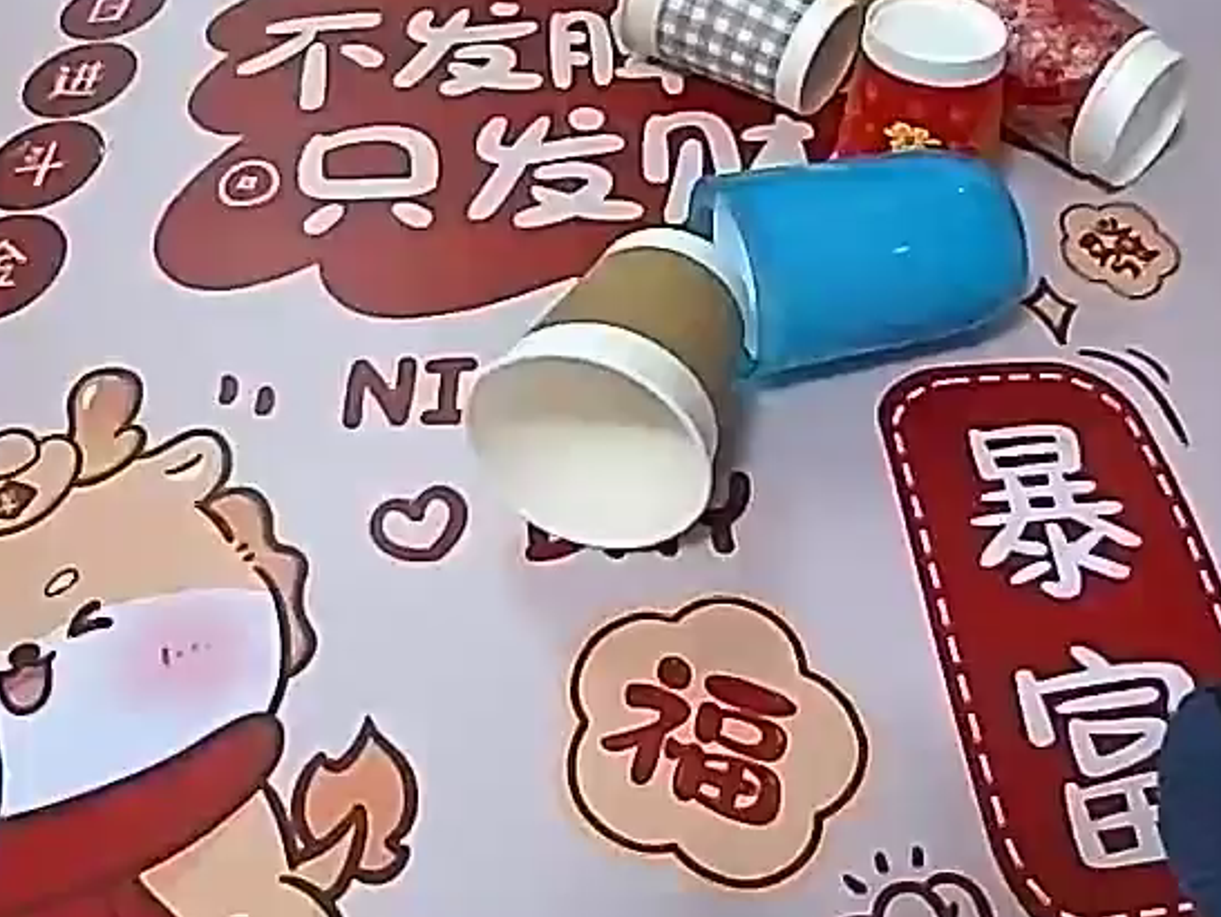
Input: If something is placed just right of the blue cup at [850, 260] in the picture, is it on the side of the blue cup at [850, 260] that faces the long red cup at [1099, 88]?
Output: Yes
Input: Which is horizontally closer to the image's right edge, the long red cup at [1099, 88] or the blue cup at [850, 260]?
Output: The long red cup
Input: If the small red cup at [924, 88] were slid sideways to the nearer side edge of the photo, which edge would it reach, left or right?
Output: Right
